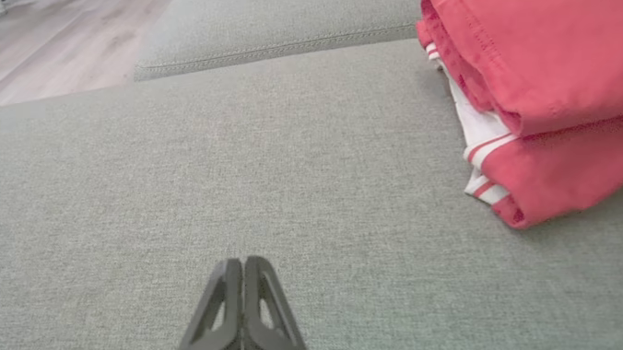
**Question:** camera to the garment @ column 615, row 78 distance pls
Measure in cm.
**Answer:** The image puts the garment @ column 615, row 78 at a depth of 21.0 centimeters.

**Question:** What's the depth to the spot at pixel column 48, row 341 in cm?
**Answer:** From the viewpoint of this photo, the spot at pixel column 48, row 341 is 17.6 centimeters away.

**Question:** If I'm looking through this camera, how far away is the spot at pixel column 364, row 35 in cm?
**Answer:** Looking through the camera, the spot at pixel column 364, row 35 is about 59.1 centimeters away.

